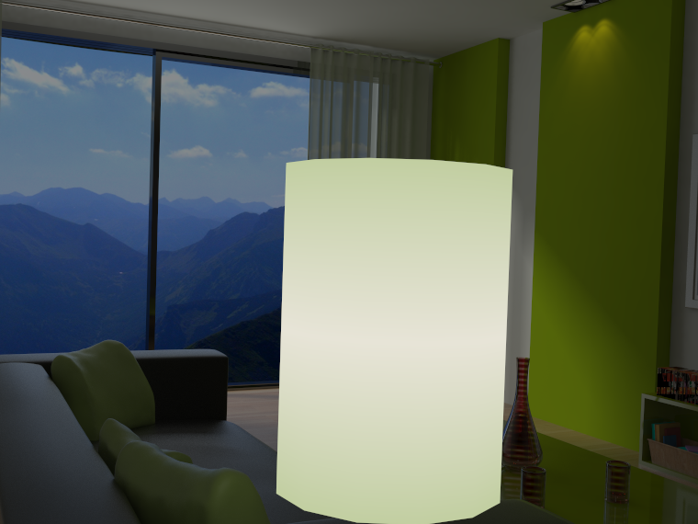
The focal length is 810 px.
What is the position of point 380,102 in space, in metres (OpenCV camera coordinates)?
(0.25, -1.24, 6.36)

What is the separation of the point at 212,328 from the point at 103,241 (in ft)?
6.61

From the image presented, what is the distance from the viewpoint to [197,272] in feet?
39.5

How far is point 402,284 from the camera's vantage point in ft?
2.88

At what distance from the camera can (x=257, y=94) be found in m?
12.1

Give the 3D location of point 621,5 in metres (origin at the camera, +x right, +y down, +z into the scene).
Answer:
(1.60, -1.51, 4.78)

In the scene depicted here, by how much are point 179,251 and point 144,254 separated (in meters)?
0.50

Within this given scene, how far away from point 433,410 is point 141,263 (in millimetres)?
11373

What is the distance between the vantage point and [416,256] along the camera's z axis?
0.87 metres

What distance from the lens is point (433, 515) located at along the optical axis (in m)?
0.89

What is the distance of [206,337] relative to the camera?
12.1 meters

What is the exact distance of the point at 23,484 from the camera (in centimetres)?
170

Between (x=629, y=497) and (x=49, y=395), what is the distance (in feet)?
6.21

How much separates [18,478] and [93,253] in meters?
10.3

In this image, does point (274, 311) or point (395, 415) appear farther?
point (274, 311)

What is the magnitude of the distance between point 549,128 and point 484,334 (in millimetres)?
4678

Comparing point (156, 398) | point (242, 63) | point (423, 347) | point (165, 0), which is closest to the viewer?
point (423, 347)

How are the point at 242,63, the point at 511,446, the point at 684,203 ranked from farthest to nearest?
the point at 242,63, the point at 684,203, the point at 511,446

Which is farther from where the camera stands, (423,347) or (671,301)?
(671,301)

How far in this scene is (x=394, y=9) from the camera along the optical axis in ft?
17.2

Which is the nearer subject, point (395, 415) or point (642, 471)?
point (395, 415)

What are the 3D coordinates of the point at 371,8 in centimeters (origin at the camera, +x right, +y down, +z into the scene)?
(15, -163, 525)

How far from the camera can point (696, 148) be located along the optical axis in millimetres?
4352
